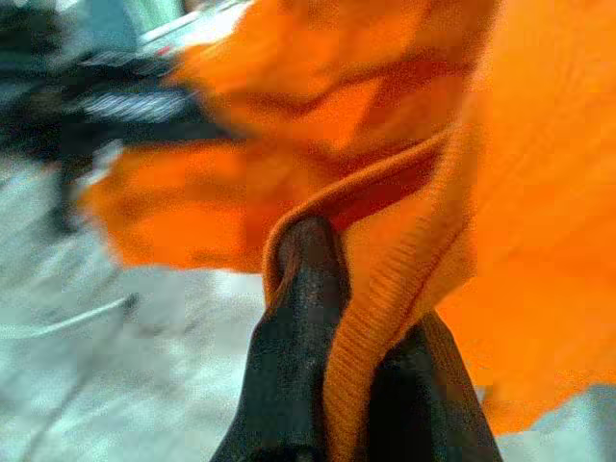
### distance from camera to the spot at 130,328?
Approx. 37.0 inches.

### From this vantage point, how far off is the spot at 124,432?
Approx. 32.2 inches.

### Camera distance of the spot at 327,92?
Approx. 4.7 inches.

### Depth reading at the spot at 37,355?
Approx. 36.3 inches.

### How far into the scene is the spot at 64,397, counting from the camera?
Approx. 34.0 inches.

